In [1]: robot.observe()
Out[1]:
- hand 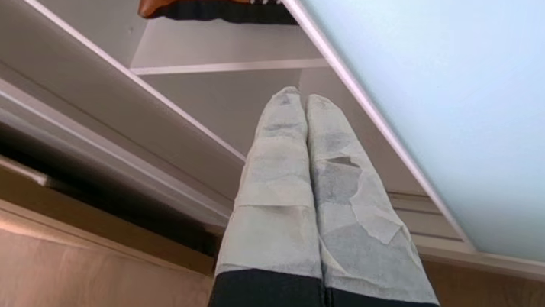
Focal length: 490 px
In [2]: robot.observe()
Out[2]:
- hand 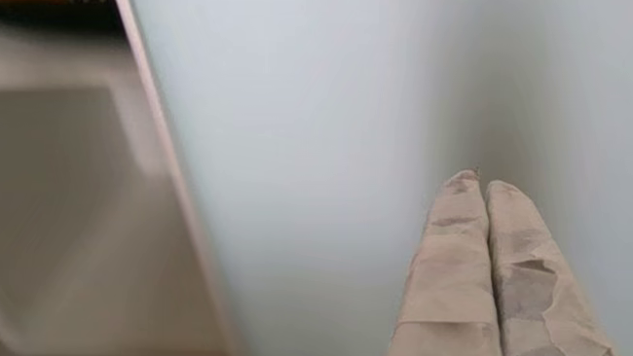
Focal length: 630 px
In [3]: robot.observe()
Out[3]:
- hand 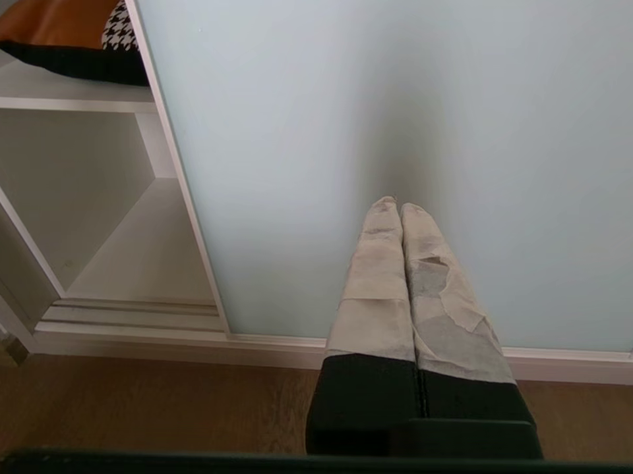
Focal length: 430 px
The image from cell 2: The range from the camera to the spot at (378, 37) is 55.1cm.
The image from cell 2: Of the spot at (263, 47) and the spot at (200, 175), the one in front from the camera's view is the spot at (263, 47).
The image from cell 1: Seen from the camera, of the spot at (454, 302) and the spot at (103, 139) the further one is the spot at (454, 302).
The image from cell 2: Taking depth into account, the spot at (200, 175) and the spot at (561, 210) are 36.9cm apart.
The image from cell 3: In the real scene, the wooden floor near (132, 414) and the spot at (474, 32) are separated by 86.9cm, point to point.
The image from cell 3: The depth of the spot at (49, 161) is 92.8cm.
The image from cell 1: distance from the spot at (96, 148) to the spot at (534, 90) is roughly 59.3cm
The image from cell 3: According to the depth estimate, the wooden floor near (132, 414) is 84.9cm from the camera.
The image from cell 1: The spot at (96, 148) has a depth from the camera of 73.1cm.
